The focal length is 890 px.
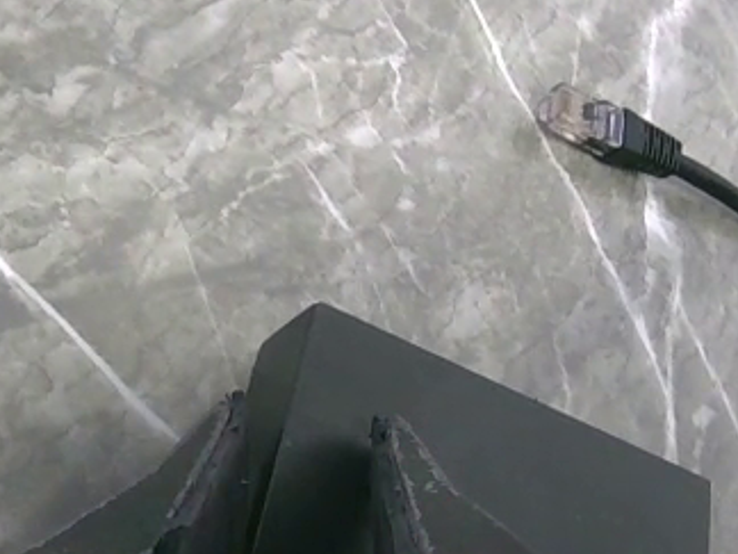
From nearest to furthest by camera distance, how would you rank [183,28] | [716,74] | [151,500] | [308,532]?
[151,500] → [308,532] → [183,28] → [716,74]

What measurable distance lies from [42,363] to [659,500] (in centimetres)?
12.3

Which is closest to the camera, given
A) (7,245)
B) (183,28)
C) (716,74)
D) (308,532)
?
(308,532)

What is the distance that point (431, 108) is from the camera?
0.228 m

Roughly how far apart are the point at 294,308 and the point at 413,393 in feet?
0.125

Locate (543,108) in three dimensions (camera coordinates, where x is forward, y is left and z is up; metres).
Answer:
(0.250, -0.048, 0.046)

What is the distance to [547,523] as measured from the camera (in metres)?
0.165

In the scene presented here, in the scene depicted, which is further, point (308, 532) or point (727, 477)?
point (727, 477)

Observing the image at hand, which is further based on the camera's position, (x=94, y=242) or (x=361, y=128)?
(x=361, y=128)

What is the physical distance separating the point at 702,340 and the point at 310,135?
12.5 centimetres

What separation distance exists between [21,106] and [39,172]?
0.047ft

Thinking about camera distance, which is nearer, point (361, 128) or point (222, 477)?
point (222, 477)

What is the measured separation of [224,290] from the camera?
0.179 m

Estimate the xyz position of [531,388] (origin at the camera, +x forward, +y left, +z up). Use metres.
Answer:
(0.210, -0.038, -0.026)

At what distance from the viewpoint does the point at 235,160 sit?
7.56 inches

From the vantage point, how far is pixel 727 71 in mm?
307

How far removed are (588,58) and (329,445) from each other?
170 mm

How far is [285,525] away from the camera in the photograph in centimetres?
13.8

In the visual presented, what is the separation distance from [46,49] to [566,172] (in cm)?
13.6

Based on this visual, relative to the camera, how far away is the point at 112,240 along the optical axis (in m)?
0.171

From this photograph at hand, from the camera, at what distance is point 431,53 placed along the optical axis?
0.236 m

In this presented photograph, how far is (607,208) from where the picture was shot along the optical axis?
0.815 feet

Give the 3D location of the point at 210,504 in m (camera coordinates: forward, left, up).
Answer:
(0.102, 0.018, -0.026)
